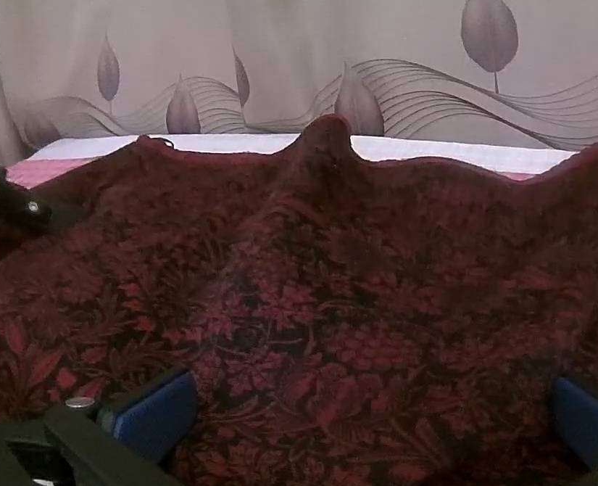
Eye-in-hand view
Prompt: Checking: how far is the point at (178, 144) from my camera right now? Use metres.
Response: approx. 0.617 m

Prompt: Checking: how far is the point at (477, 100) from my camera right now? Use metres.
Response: approx. 0.466 m

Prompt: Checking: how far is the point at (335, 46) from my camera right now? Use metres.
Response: approx. 0.515 m

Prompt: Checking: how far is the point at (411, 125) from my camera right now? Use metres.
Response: approx. 0.513 m

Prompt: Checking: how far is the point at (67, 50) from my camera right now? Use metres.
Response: approx. 0.705 m

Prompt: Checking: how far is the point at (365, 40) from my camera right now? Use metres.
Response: approx. 0.497 m

